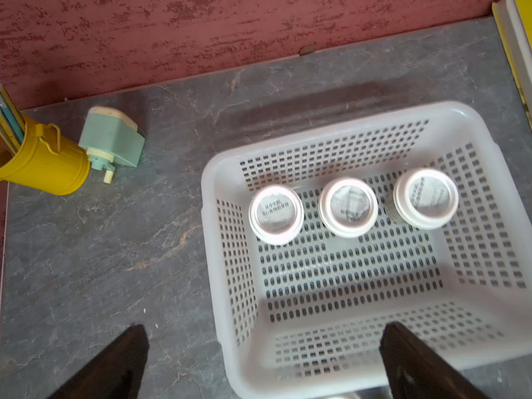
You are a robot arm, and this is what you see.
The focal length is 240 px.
Seen from the wrist camera, the basket @ column 307, row 299 is offset from the fingertips by 6 cm right.
The picture puts the basket @ column 307, row 299 at a depth of 37 cm.
